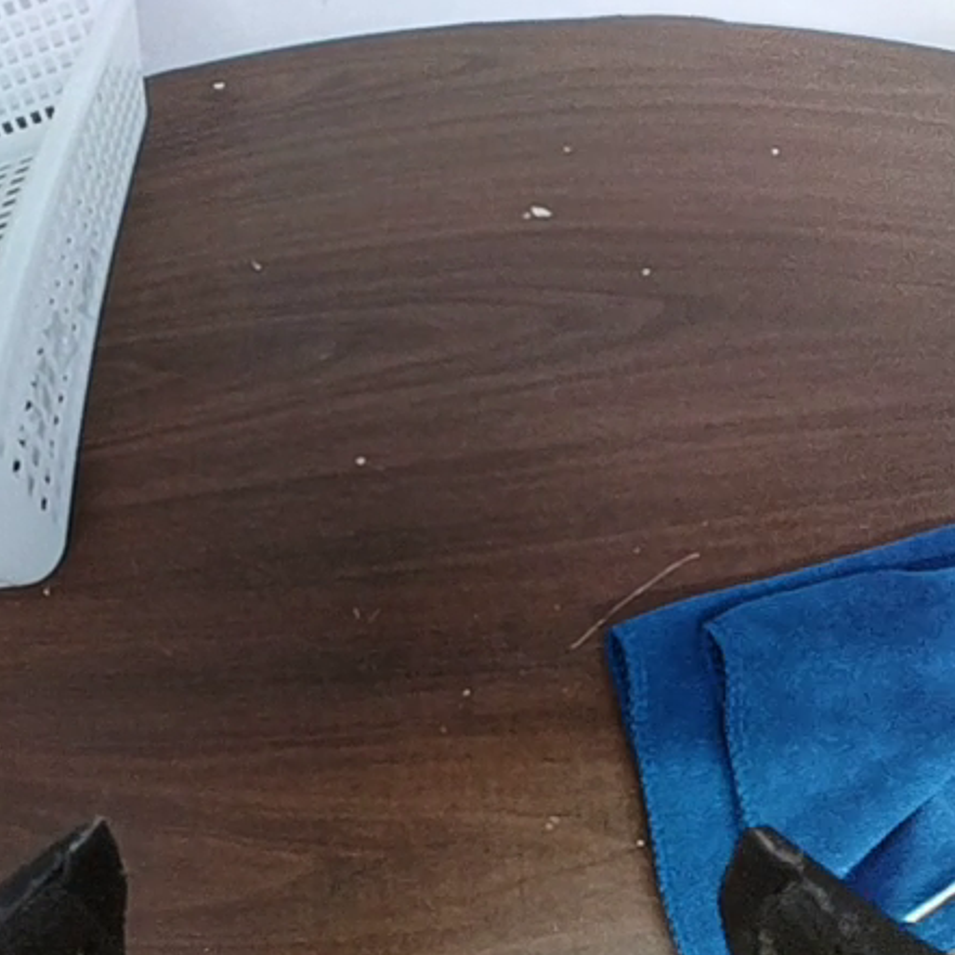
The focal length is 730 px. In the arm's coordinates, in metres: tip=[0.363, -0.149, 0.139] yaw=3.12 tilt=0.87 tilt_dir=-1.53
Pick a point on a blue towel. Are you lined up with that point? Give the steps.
Blue towel: at (845, 707)
Spot straight below the gripper: (451, 852)
Gap right in the image ≈ 0.128 m
Gap up in the image ≈ 0.036 m
Image right, in the arm's axes = (cos(yaw), sin(yaw)) = (cos(3.12), sin(3.12)) = (-1.000, 0.022)
Image up, in the arm's axes = (-sin(yaw), cos(yaw)) = (-0.022, -1.000)
Move = gap right * image right + gap up * image up = 0.128 * (-1.000, 0.022) + 0.036 * (-0.022, -1.000) = (-0.129, -0.033) m
Target = tip + move = (0.363, -0.149) + (-0.129, -0.033) = (0.234, -0.182) m
Length of the move = sqrt((-0.129)^2 + (-0.033)^2) = 0.133 m
Lined up (within 0.02 m)? 0.133 >= 0.02, so no
